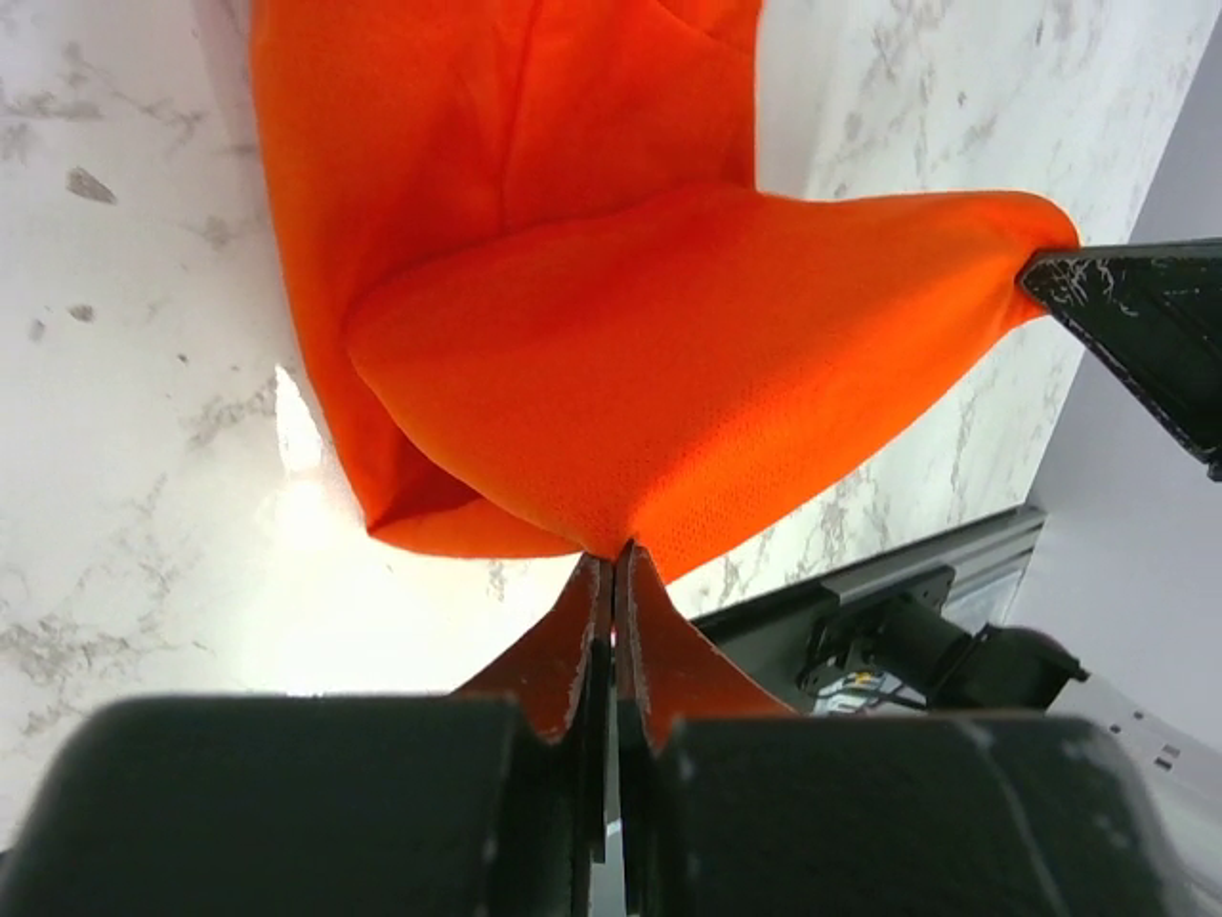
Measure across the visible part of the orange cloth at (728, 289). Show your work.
Real size ≈ 23.1 cm
Endpoints: (289, 289), (1014, 289)
Apparent size = 1014 - 289 = 725 px
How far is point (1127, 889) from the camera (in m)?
0.029
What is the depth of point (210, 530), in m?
0.249
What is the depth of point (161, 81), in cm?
19.5
